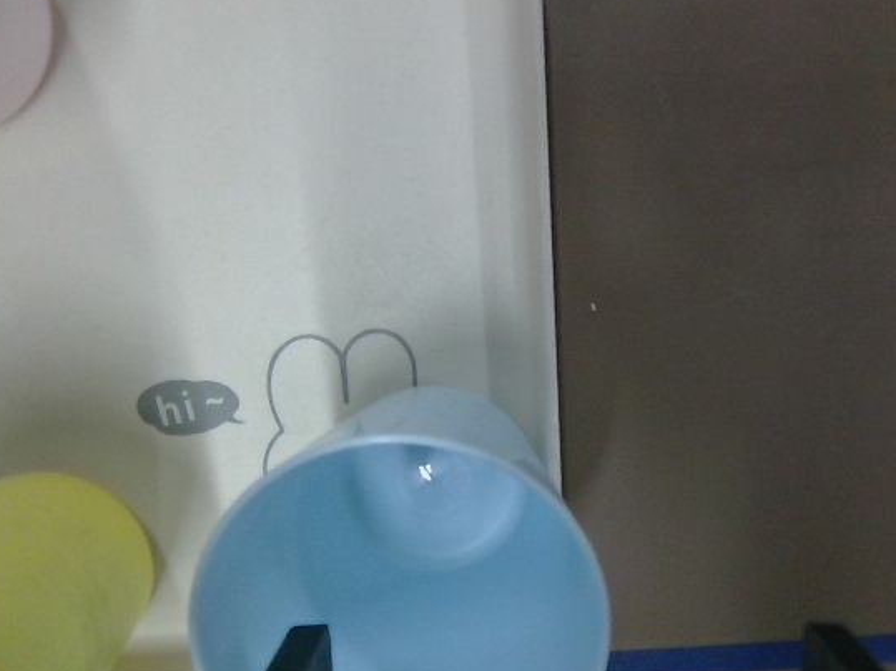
Q: With a horizontal ruler's zero at the left edge of the photo, which has the larger reading, the yellow cup at pixel column 65, row 555 or the light blue cup at pixel column 419, row 533? Answer in JSON.
A: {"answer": "the light blue cup"}
Q: Suppose an object were set at the exact midpoint of the yellow cup at pixel column 65, row 555 and the light blue cup at pixel column 419, row 533. Would it show up left of the yellow cup at pixel column 65, row 555 in the image? Answer in JSON.
A: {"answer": "no"}
